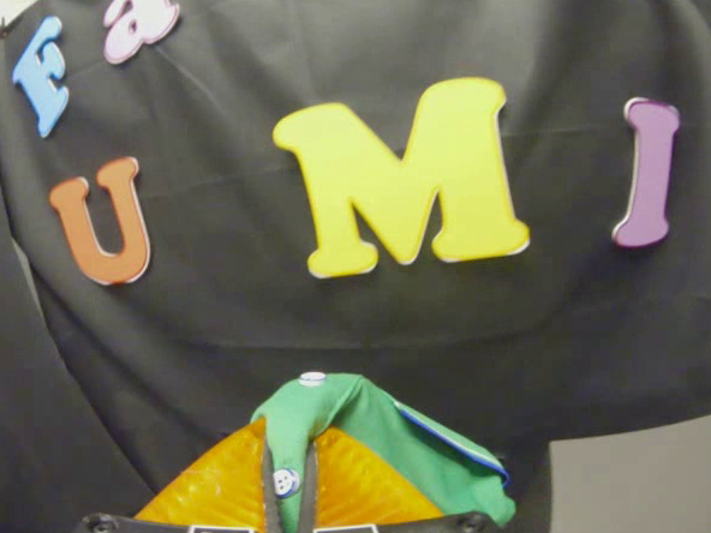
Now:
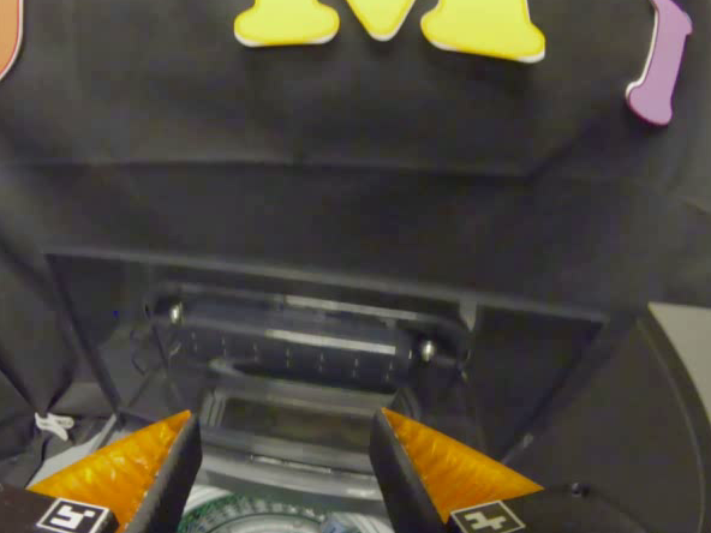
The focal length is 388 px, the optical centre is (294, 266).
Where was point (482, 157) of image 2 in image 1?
[495, 325]
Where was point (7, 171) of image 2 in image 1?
[153, 343]
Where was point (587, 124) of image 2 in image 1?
[584, 267]
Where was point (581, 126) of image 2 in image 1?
[579, 272]
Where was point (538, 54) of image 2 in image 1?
[524, 244]
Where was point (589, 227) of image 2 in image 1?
[594, 349]
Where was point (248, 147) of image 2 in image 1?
[332, 338]
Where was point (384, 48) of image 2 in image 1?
[411, 266]
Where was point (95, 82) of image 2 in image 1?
[217, 293]
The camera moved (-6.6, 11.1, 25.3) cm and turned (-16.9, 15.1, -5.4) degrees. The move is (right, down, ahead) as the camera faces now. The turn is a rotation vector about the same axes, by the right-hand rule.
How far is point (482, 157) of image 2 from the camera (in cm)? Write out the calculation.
In image 1: (495, 325)
Lens distortion: too large to triangulate
Depth by eye ≈ 43.9 cm
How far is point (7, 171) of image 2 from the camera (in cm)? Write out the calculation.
In image 1: (153, 343)
Lens distortion: too large to triangulate
Depth by eye ≈ 50.2 cm
